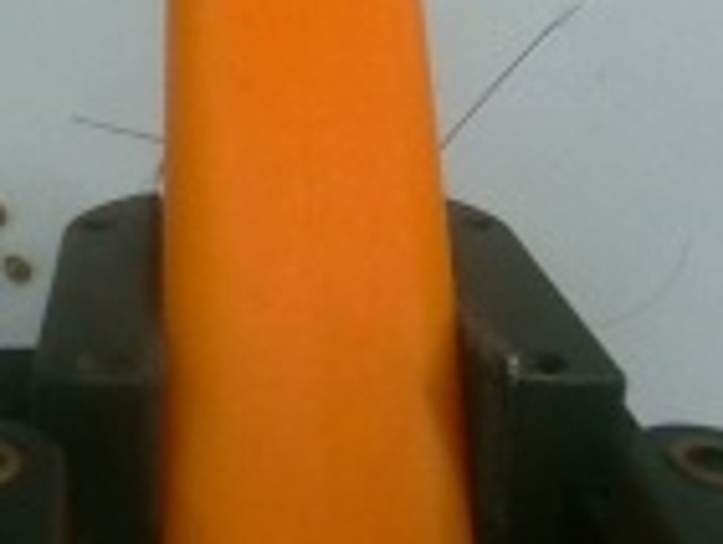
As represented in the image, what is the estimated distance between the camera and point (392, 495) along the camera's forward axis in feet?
0.270

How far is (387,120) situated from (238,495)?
0.112 ft

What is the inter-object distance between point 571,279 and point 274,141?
0.136m

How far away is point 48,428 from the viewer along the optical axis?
77 millimetres

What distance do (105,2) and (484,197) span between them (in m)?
0.090

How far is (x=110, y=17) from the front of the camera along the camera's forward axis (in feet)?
0.757

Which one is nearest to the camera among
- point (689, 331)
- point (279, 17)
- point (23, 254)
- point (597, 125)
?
point (279, 17)

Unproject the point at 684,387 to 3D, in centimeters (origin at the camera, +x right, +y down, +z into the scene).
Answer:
(5.7, 2.1, 21.4)

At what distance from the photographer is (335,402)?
8.5 centimetres

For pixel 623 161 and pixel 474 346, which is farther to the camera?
pixel 623 161

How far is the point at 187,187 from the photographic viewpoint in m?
0.092

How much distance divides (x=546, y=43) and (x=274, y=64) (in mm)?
166

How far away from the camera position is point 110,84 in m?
0.221

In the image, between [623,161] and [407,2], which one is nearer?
[407,2]

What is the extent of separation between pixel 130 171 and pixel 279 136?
0.124m

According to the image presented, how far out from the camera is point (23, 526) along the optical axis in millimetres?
64

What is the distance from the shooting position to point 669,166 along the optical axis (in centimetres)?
24.0

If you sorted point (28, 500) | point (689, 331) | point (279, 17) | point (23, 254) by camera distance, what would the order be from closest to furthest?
point (28, 500) → point (279, 17) → point (23, 254) → point (689, 331)

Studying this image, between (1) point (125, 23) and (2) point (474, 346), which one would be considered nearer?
(2) point (474, 346)

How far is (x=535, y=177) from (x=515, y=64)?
30mm

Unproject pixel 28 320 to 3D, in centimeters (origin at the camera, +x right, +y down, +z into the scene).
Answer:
(-5.9, 0.9, 19.1)

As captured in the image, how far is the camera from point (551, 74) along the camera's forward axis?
0.248 m

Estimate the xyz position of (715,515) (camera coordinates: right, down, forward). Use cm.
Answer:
(2.1, 1.5, 7.2)
